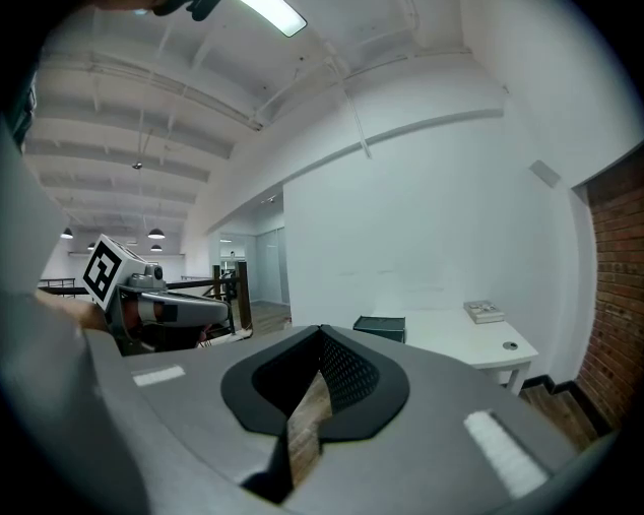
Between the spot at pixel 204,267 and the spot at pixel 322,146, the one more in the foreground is the spot at pixel 322,146.
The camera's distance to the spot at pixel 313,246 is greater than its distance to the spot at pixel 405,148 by 0.5 meters.
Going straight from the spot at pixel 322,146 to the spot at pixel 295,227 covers 0.8 meters.
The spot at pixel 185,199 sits 3.9 meters from the camera.
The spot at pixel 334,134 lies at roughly 1.2 meters from the camera.
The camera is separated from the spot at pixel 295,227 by 1.5 meters.
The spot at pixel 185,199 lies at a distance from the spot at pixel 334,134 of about 5.4 meters.
